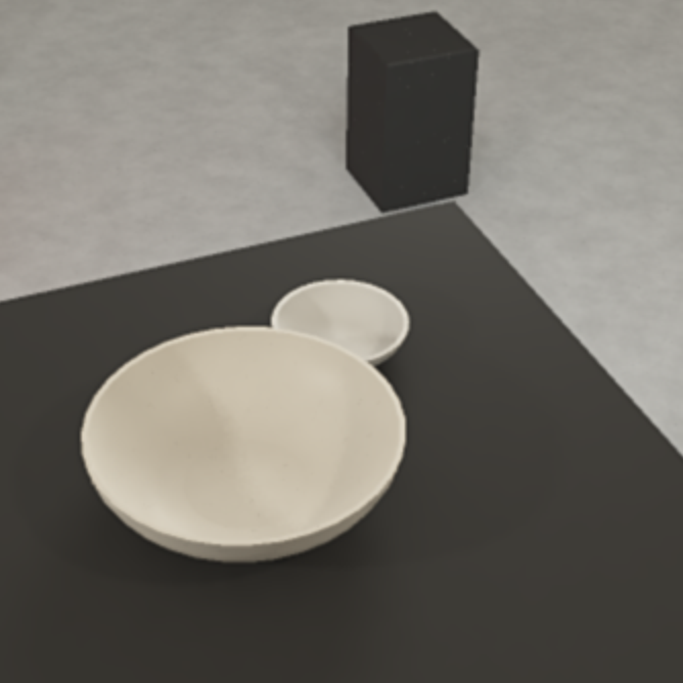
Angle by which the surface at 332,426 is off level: 34°
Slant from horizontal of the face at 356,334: 2°
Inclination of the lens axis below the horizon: 38°
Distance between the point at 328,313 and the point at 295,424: 0.12 m
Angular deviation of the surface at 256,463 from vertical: 90°
